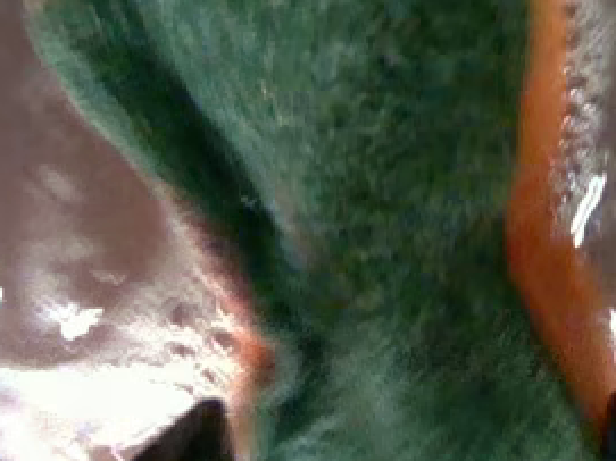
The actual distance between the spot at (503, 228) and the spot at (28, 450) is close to 10 cm.
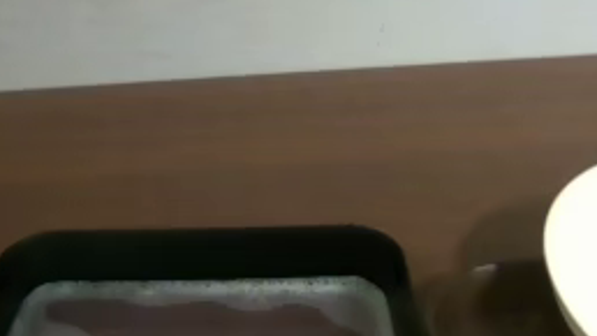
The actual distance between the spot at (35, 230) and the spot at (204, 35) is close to 24 cm.
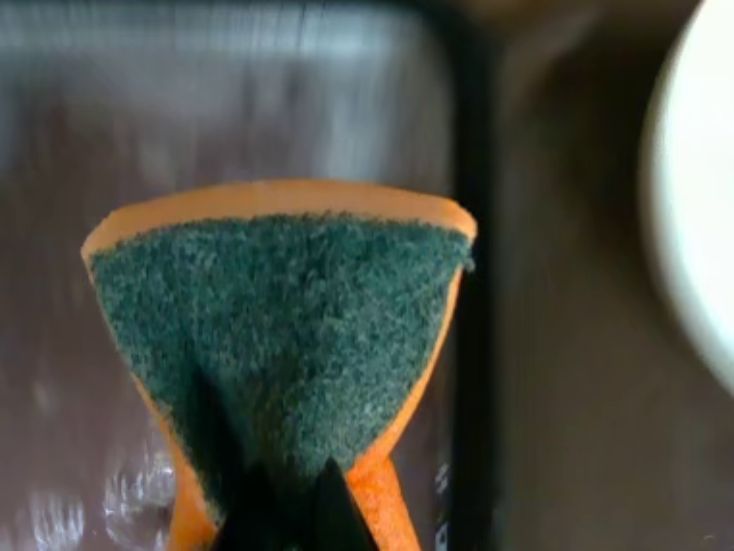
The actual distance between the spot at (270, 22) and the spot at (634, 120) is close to 13 cm.
